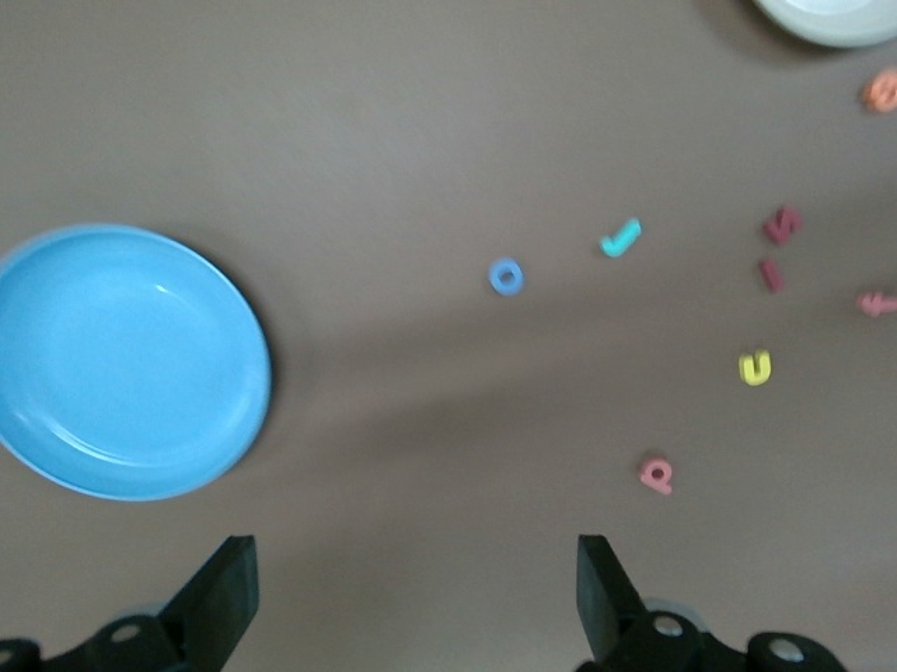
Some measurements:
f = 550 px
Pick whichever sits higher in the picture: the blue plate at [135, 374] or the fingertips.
The blue plate at [135, 374]
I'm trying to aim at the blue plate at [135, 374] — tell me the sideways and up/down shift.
Left by 223 millimeters; up by 18 millimeters
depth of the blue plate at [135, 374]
396 millimeters
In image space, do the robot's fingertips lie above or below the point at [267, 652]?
Above
